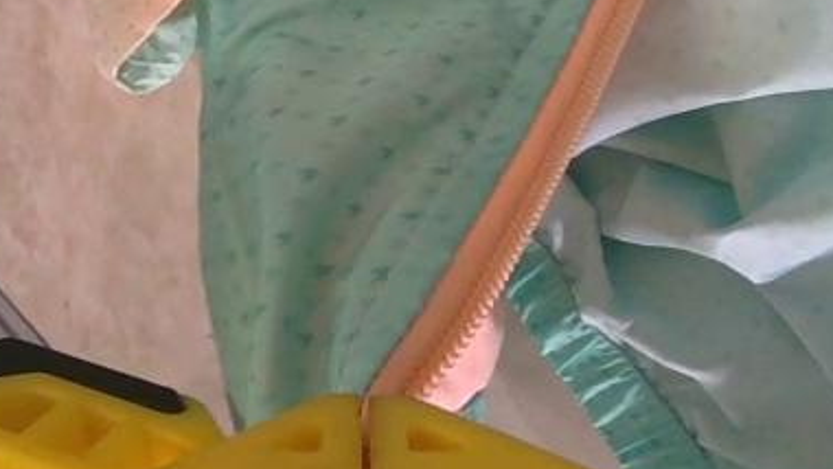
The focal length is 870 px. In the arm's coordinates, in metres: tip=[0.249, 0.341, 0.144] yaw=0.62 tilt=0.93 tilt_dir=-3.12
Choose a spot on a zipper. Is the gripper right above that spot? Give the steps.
Zipper: at (463, 303)
Where the gripper would land: (796, 293)
Offset right in the picture ≈ -0.001 m
Offset up in the picture ≈ 0.012 m
Picture right, in the arm's axes = (cos(yaw), sin(yaw)) = (cos(0.62), sin(0.62)) = (0.814, 0.581)
Picture up, in the arm's axes = (-sin(yaw), cos(yaw)) = (-0.581, 0.814)
Move = offset right · picture right + offset up · picture up = -0.001 · (0.814, 0.581) + 0.012 · (-0.581, 0.814) = (-0.008, 0.009) m
New position = tip + move = (0.249, 0.341) + (-0.008, 0.009) = (0.241, 0.350) m
Distance to move = √((-0.008)² + 0.009²) = 0.012 m
Lined up (within 0.02 m)? 0.012 < 0.02, so yes
